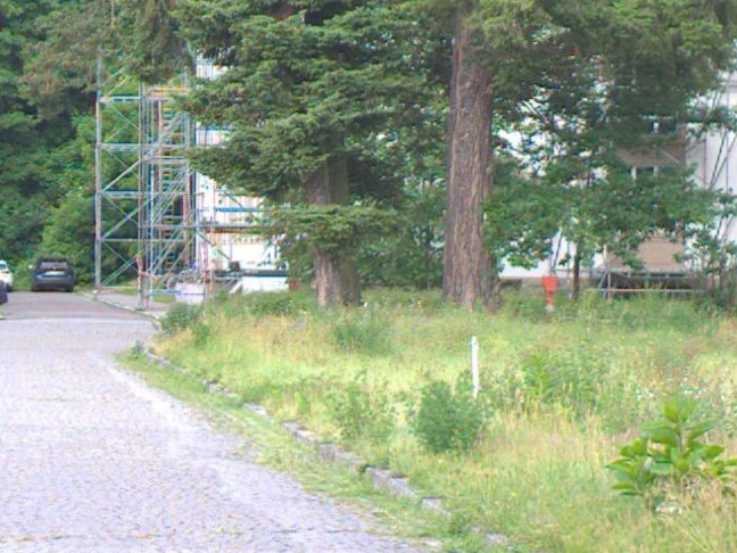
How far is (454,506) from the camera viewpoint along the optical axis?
24590 millimetres

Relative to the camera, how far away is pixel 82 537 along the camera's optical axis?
68.3 ft

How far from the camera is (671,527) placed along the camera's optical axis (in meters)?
19.5

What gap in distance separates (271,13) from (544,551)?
5012 cm

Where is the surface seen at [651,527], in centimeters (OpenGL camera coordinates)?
(139, -123, -1938)

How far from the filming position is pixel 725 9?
66.5 meters

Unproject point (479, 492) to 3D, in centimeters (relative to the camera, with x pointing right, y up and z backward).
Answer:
(68, -132, -2416)

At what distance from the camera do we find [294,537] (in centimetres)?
2157

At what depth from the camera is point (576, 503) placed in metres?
21.5

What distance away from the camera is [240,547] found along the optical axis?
20544 mm

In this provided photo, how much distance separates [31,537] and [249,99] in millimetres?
50032

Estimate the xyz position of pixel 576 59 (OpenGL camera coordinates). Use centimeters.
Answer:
(353, 368, -6701)

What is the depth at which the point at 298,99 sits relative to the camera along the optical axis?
230ft

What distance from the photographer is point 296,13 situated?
228 ft
